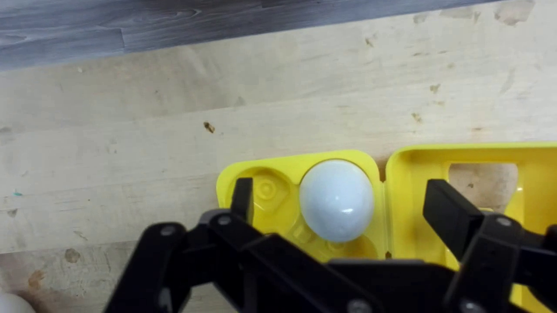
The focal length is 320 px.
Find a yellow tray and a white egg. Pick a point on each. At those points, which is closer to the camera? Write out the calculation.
Yellow tray: at (399, 236), depth ≈ 21.2 cm
White egg: at (335, 186), depth ≈ 18.2 cm
Depths: 18.2 < 21.2
Closer: white egg
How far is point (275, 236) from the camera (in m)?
0.10
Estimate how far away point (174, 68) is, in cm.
21.6
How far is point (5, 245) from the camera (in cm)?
25.2
